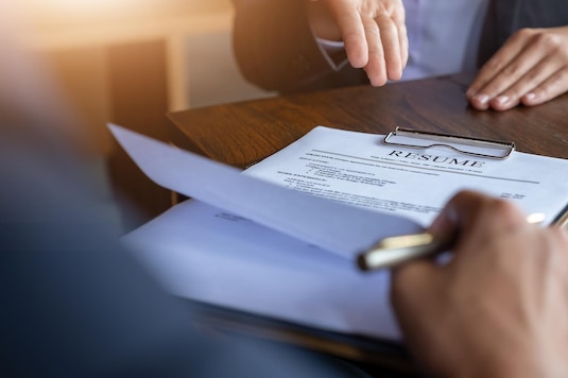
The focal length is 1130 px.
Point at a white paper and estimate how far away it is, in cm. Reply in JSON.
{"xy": [314, 224], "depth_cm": 70.5}
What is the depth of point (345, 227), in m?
0.699
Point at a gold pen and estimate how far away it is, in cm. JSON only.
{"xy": [413, 247], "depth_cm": 64.9}
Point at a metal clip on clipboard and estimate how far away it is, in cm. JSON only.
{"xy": [449, 142], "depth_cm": 93.5}
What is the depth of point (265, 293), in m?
0.702
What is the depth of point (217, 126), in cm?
103.6
